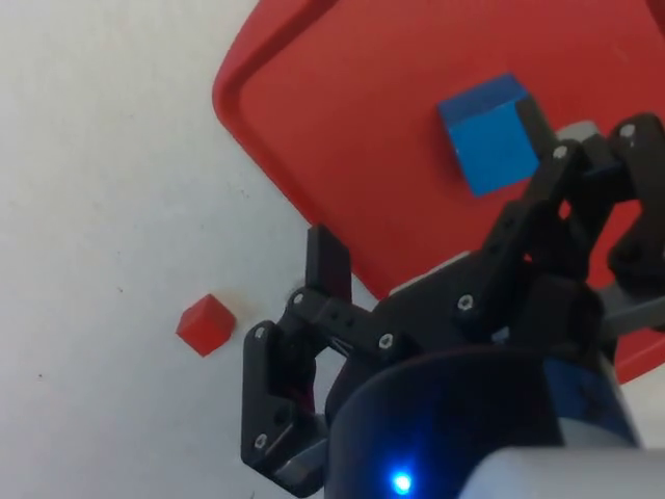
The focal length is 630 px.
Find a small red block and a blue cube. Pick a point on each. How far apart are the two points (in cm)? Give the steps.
Small red block: pixel (206, 323), depth ≈ 46.5 cm
Blue cube: pixel (490, 134), depth ≈ 37.0 cm
Difference in the image plane ≈ 22.1 cm
Depth difference = 46.5 - 37.0 = 9.5 cm
Straight-line distance = √(difference in the image plane² + depth difference²) = √(22.1² + 9.5²) = 24.1 cm
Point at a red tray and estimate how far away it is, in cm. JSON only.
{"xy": [343, 136], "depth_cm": 42.1}
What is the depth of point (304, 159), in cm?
42.9
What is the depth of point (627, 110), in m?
0.41
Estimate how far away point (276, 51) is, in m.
0.39
